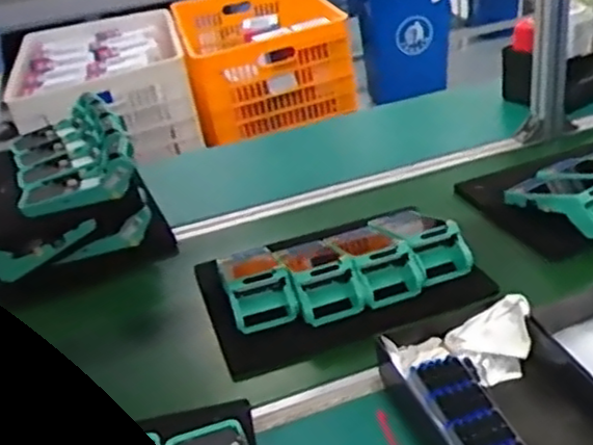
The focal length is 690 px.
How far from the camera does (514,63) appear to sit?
1349 millimetres

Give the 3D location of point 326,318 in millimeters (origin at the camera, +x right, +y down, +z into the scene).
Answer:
(37, 117, 844)

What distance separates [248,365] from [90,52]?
1478mm

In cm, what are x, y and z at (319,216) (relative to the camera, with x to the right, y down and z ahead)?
(3.6, -0.9, 107.9)

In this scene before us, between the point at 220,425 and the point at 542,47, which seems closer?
the point at 220,425

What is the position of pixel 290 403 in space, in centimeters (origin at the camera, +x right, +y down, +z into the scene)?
(-0.6, 19.1, 73.2)

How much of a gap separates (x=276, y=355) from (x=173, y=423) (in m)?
0.152

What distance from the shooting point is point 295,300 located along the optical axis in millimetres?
848

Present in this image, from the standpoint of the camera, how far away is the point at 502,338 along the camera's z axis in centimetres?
72.2

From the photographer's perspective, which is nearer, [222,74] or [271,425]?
[271,425]

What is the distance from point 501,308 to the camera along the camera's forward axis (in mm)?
737

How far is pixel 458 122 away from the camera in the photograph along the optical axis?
1426 millimetres

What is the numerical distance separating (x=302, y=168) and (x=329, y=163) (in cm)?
5.8

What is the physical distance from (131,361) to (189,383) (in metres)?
0.086

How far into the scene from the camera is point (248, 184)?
135.3cm

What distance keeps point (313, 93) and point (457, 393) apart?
144.8cm

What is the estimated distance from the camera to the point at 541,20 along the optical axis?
112.1 centimetres

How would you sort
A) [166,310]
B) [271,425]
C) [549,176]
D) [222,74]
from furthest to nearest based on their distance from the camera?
[222,74] → [549,176] → [166,310] → [271,425]

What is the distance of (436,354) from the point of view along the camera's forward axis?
2.345ft

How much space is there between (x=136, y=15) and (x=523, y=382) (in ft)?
5.898

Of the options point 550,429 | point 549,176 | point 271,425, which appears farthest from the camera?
point 549,176

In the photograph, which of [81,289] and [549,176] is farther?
[549,176]

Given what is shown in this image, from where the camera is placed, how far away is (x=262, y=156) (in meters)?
1.371
